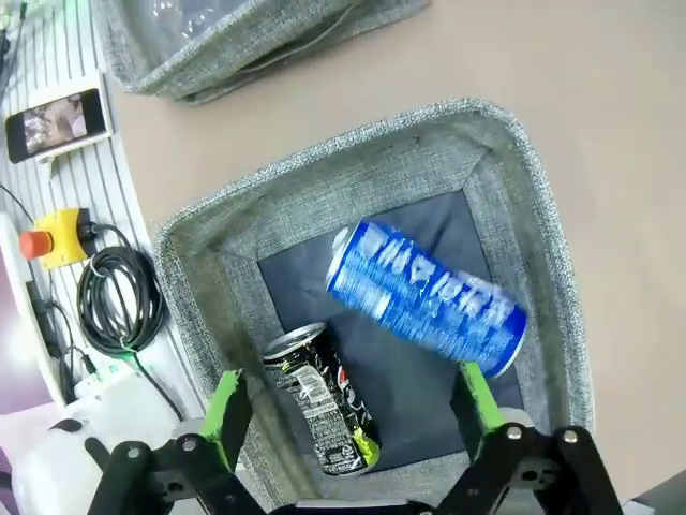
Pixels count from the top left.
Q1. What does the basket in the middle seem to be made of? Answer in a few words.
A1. Woven grey fabric

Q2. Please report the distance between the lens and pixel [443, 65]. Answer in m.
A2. I'd say 0.248 m.

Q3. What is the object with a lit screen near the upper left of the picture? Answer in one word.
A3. Phone

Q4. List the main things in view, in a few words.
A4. Two baskets, two cans, phone, red-and-yellow button, coiled cable, gripper

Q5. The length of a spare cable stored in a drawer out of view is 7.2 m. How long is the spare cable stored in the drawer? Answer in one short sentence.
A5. The spare cable is 7.2 m long.

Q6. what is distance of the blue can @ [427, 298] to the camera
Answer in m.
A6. Somewhere near 0.221 m.

